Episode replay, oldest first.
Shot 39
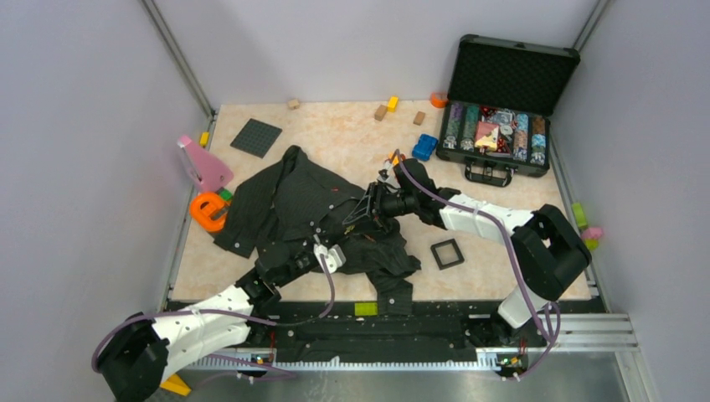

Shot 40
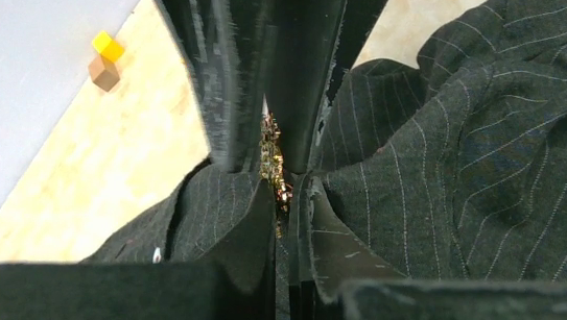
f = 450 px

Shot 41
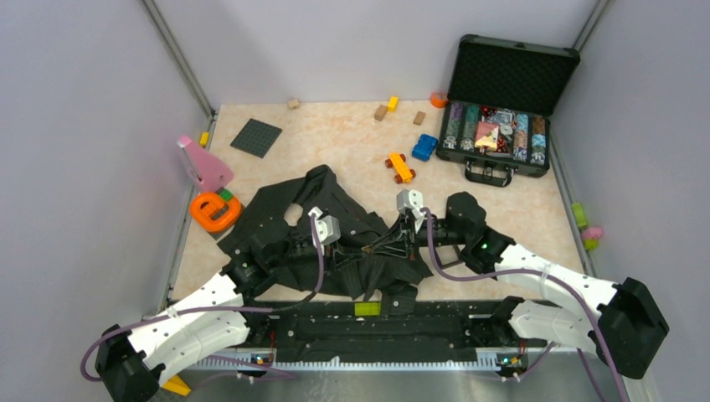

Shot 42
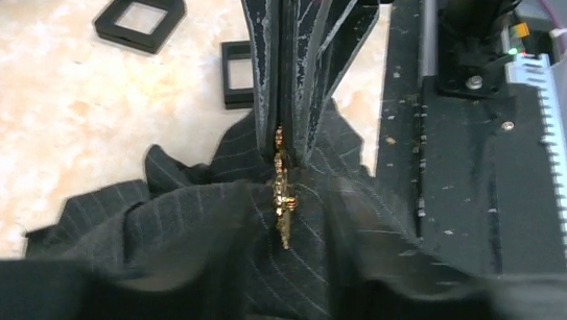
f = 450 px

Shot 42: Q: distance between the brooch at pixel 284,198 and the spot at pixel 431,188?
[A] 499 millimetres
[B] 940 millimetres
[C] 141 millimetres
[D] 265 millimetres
D
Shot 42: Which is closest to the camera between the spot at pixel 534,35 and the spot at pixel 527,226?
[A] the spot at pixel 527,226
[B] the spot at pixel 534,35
A
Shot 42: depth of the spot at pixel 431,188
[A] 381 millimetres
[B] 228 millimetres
A
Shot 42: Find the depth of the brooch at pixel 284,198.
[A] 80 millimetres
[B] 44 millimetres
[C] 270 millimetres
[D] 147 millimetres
D
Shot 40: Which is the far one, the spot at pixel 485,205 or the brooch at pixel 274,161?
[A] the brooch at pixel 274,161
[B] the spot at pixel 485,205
B
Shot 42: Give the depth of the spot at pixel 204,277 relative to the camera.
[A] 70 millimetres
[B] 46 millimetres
A
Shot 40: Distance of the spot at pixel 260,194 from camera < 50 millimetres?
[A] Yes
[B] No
B
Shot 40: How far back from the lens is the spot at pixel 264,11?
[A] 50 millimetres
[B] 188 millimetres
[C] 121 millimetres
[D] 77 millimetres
C
